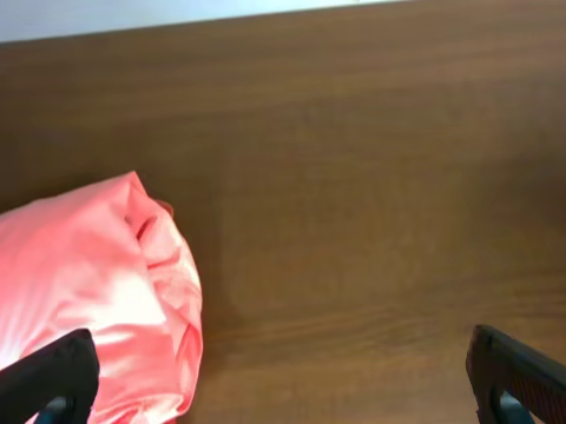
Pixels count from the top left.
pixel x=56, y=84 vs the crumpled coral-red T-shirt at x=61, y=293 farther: pixel x=56, y=84
